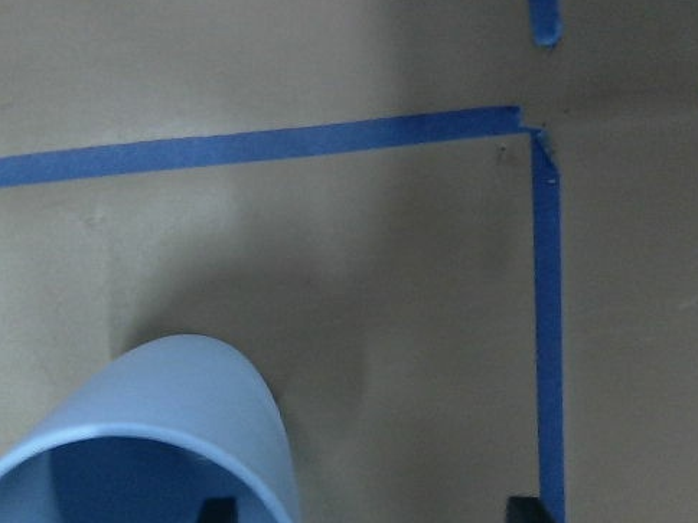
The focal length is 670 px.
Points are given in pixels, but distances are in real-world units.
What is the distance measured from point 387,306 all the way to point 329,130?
0.07 meters

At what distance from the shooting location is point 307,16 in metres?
0.22

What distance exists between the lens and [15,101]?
21.6 centimetres

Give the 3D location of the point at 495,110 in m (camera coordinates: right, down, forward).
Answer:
(0.050, -0.051, 0.229)

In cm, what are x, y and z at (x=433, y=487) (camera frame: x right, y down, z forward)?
(3.3, 8.8, 25.7)

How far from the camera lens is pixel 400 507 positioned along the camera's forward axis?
25.8 cm

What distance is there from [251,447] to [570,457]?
0.502ft

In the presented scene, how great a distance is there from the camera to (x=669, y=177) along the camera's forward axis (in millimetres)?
239

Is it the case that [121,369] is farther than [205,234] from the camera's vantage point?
No

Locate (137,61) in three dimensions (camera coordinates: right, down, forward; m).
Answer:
(-0.069, -0.065, 0.217)

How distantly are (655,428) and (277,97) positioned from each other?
7.44 inches

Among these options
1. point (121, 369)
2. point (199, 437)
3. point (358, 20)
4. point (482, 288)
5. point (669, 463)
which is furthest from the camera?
point (669, 463)

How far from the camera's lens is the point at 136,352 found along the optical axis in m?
0.22

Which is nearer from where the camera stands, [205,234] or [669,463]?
[205,234]

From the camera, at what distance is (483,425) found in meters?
0.25

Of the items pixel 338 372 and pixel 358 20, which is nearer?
pixel 358 20

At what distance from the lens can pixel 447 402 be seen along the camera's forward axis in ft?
0.82

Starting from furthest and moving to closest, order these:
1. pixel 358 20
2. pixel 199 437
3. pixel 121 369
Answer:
1. pixel 358 20
2. pixel 121 369
3. pixel 199 437

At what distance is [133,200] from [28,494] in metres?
0.10

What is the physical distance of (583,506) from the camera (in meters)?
0.26

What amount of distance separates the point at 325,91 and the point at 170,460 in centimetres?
14.3

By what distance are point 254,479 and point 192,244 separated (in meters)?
0.11

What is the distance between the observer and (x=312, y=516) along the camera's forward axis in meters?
0.26
